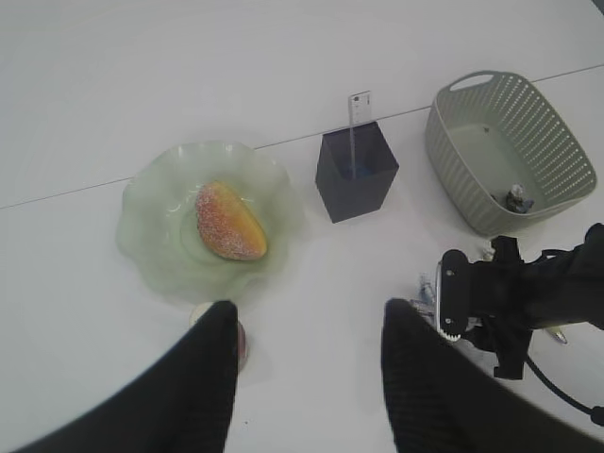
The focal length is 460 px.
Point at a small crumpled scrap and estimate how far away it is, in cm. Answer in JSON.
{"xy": [517, 198], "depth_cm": 62.5}
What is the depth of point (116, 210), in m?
0.62
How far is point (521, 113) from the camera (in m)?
0.67
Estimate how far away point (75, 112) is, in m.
0.69
